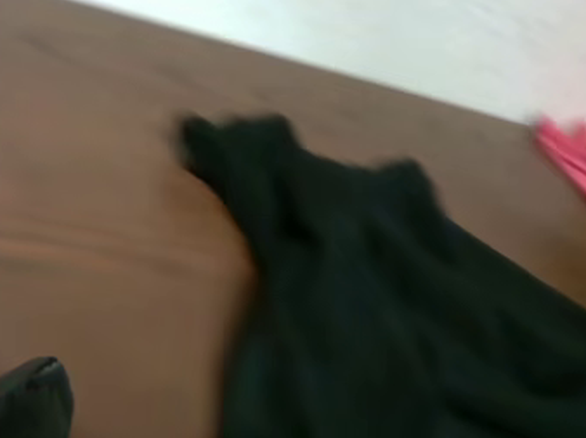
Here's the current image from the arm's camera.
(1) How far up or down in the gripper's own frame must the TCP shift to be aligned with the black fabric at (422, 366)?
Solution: Down: 167 millimetres
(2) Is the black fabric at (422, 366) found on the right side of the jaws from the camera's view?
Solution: Yes
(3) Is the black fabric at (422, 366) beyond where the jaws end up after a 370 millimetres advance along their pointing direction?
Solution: No
